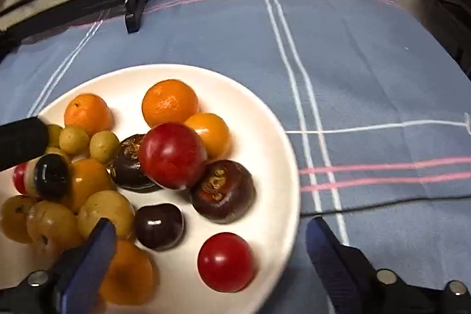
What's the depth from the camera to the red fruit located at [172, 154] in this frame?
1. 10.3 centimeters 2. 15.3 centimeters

2

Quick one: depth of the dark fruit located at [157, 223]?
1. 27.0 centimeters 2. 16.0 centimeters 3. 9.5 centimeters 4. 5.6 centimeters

2

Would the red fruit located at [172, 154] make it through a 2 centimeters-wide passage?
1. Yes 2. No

2

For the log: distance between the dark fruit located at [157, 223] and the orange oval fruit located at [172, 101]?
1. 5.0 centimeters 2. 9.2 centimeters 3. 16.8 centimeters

2

